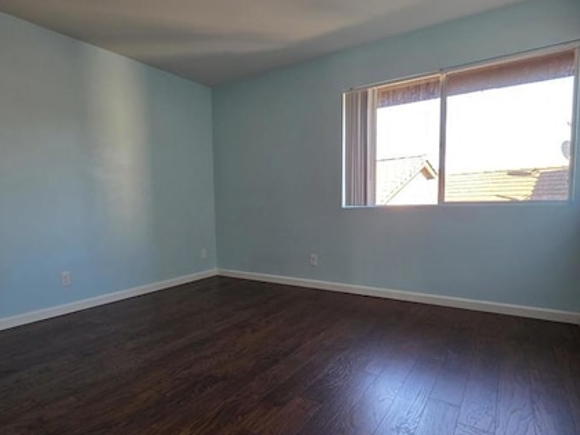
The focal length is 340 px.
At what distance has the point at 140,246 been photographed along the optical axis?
12.0 ft

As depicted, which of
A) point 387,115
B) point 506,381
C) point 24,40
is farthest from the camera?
point 387,115

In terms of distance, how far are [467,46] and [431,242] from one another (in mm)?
1720

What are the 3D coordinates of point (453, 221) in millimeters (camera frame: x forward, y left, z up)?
(3225, -1454, -54)

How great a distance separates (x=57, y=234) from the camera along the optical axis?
2929 millimetres

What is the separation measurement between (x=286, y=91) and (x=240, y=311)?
8.44 ft

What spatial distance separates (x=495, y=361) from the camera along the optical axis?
2.16m

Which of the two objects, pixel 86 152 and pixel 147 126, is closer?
pixel 86 152

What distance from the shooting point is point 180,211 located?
13.7ft

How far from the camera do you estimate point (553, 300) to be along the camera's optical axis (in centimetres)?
287

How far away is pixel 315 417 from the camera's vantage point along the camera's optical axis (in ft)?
5.00

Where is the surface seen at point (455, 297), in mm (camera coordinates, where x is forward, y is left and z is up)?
(3220, -1484, -749)

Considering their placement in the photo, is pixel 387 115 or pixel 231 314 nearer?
pixel 231 314

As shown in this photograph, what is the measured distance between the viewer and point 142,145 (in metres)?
3.72

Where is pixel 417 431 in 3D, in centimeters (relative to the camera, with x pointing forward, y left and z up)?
(147, -54, -93)

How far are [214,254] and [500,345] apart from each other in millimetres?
3397

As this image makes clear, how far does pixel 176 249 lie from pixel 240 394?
274 cm

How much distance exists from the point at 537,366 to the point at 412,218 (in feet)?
5.24

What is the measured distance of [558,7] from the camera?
2838mm

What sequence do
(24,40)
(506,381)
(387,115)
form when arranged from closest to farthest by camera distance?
(506,381)
(24,40)
(387,115)

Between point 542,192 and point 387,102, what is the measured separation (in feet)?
5.28

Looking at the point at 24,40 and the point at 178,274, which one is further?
the point at 178,274

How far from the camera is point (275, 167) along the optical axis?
417cm
